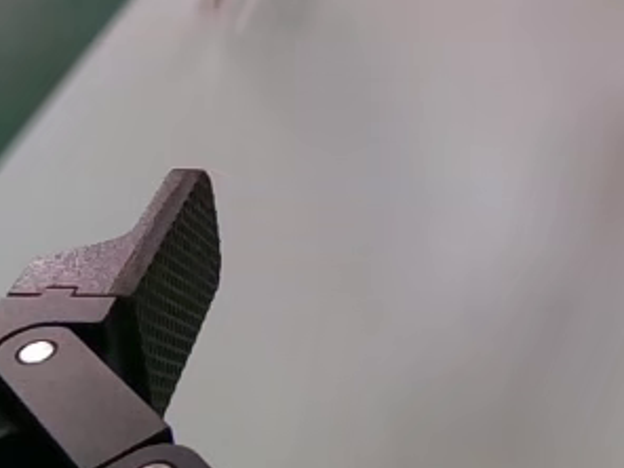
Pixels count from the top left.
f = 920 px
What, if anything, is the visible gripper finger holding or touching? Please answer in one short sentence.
The visible gripper finger does not appear to be holding or touching anything.
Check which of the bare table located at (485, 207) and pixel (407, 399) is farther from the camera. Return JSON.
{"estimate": "bare table located at (485, 207)"}
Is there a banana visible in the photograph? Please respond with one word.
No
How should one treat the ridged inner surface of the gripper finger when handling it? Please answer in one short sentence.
One should keep the ridged surface clean and avoid scraping it so that it retains its grip.
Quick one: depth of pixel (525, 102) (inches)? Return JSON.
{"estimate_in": 28.5}
